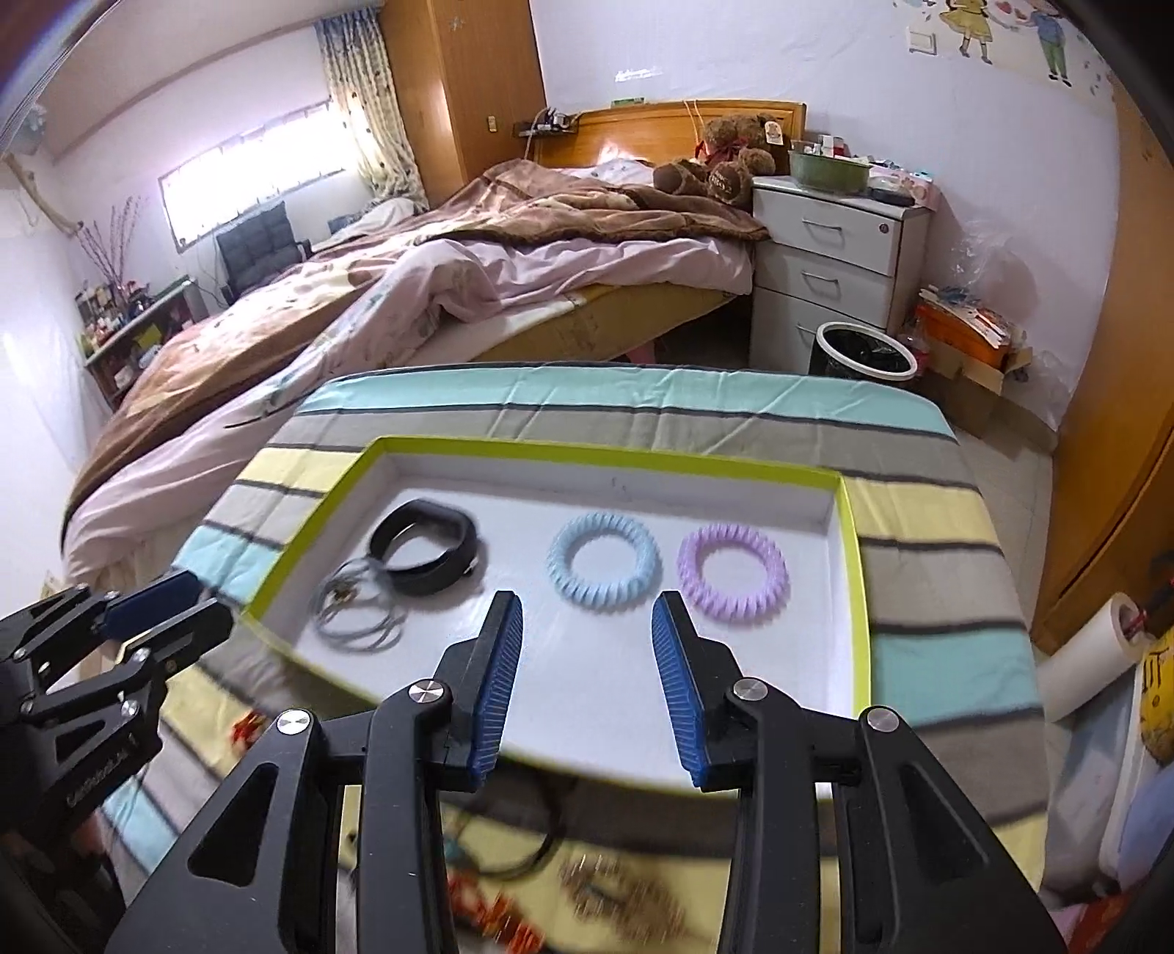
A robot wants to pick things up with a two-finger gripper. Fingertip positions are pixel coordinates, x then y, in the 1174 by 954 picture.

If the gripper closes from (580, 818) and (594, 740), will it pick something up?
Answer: Yes

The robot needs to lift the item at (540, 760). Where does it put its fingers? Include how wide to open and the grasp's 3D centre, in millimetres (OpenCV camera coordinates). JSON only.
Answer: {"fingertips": [[577, 810], [594, 747]], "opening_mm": 26, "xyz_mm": [1, 105, 142]}

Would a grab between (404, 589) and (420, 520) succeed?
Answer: No

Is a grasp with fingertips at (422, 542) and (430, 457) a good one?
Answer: No

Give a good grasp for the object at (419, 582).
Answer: [[357, 557], [492, 561]]

